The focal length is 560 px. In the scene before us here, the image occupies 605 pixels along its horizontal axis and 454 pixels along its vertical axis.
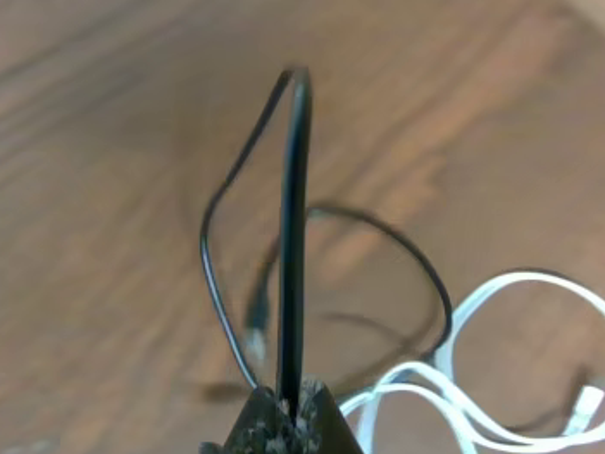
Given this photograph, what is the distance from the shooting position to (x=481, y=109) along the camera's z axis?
0.393m

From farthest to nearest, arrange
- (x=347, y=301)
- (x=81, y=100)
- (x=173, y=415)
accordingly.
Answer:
1. (x=81, y=100)
2. (x=347, y=301)
3. (x=173, y=415)

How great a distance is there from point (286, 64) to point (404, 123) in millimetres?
92

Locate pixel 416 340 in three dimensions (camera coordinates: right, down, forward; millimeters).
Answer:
(69, 70, 345)

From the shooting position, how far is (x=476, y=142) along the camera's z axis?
386 mm

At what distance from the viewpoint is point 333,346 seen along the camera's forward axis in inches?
13.43

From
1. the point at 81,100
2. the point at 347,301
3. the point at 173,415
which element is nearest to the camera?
the point at 173,415

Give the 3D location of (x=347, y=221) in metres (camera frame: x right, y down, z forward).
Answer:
(0.029, -0.003, 0.365)

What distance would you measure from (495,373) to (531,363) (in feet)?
0.078

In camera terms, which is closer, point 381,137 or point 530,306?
point 530,306

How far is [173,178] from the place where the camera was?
0.367 m

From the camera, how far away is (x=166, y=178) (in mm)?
367

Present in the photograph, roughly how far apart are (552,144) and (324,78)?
0.529 ft

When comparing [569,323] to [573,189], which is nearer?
[569,323]

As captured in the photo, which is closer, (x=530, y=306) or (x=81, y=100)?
(x=530, y=306)

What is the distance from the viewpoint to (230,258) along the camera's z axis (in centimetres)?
35.4

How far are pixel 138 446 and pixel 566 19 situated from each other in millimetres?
412

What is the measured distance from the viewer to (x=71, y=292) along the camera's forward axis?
34.2 centimetres

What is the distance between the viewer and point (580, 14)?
0.419 m

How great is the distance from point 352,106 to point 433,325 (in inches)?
6.16

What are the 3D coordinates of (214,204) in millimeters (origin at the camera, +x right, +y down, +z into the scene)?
(-58, -14, 363)

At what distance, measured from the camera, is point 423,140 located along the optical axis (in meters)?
0.384

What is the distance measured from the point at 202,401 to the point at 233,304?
2.38 inches
